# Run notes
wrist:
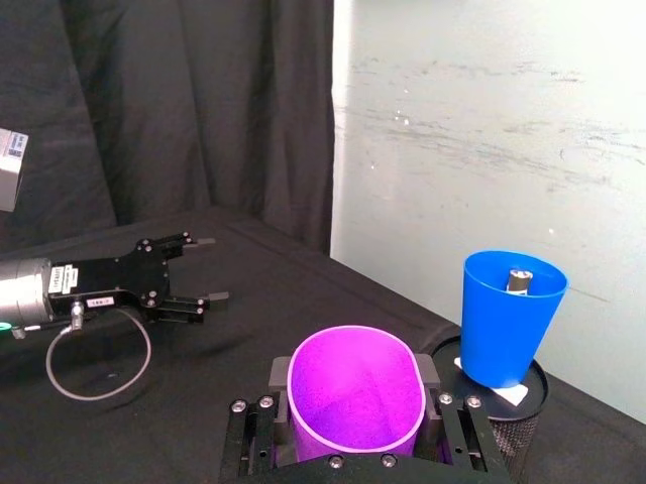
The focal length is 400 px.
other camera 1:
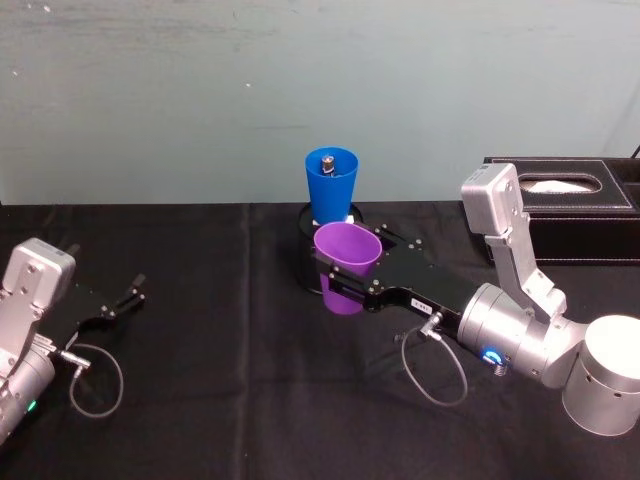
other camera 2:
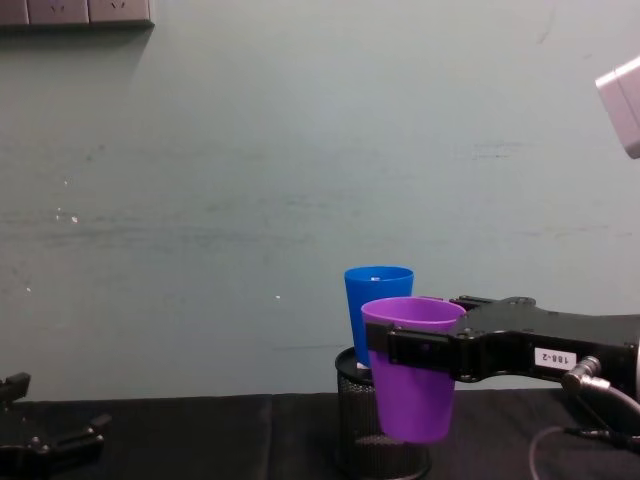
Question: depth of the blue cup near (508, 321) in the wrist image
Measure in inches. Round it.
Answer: 10

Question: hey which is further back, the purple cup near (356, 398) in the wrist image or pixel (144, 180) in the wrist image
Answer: pixel (144, 180) in the wrist image

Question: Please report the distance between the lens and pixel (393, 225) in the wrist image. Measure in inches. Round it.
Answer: 36

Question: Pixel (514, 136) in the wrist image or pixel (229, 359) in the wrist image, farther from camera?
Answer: pixel (514, 136) in the wrist image

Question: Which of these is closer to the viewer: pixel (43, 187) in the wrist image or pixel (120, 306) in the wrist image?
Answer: pixel (120, 306) in the wrist image

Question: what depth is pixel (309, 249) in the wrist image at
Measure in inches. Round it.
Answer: 27

